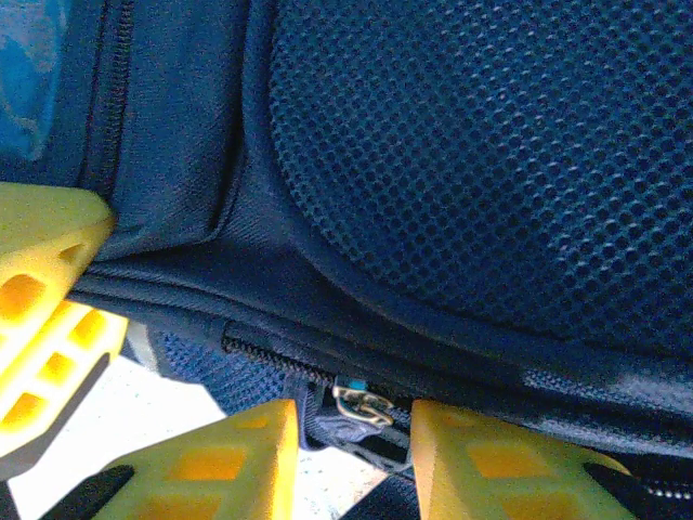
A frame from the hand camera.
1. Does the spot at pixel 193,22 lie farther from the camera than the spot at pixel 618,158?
Yes.
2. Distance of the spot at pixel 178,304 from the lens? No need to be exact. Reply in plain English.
Maybe 10 centimeters.
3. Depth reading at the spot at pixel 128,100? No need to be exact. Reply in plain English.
11 centimeters.
